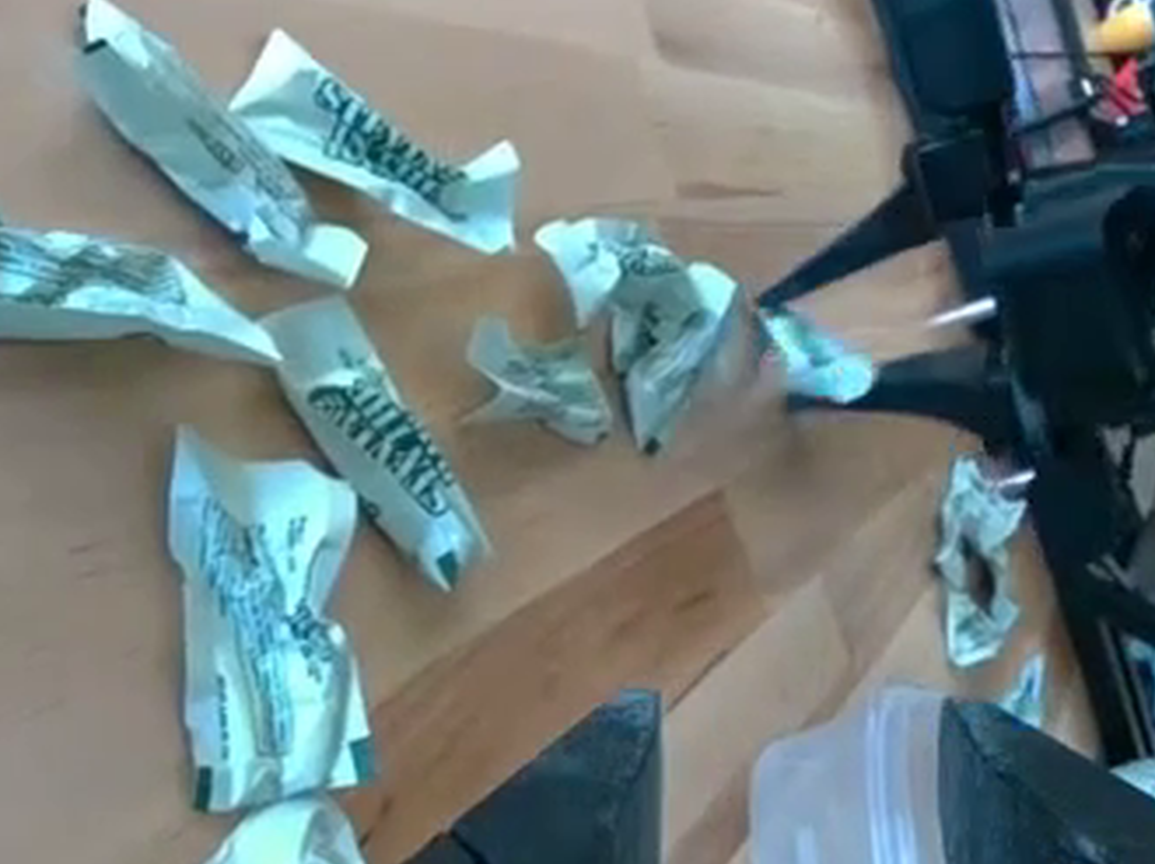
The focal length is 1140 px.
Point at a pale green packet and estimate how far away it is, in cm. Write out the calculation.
Position in the image: (257, 512)
Endpoints: (258, 461), (281, 800)
Apparent size = sqrt((281 - 258)^2 + (800 - 461)^2) = 340 px
Physical size ≈ 5.6 cm
Distance from the camera = focal length * physical size / apparent size = 1140 * 5.6 / 340 = 18.8 cm
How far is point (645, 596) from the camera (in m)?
0.292
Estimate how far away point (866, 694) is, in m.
0.404
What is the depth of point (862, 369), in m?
0.390
